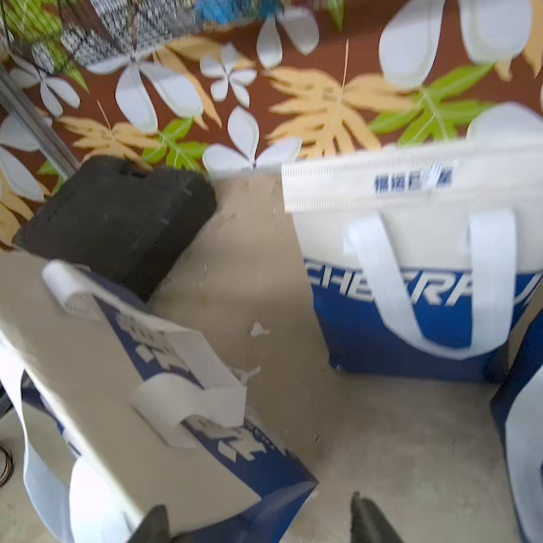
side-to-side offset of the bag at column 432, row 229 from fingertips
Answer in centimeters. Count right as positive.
+12.4
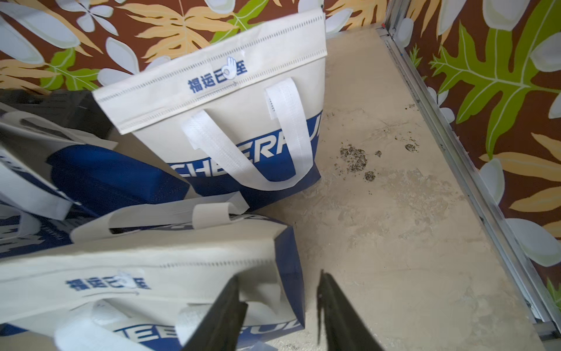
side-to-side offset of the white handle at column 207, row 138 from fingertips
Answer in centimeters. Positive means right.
-6.7
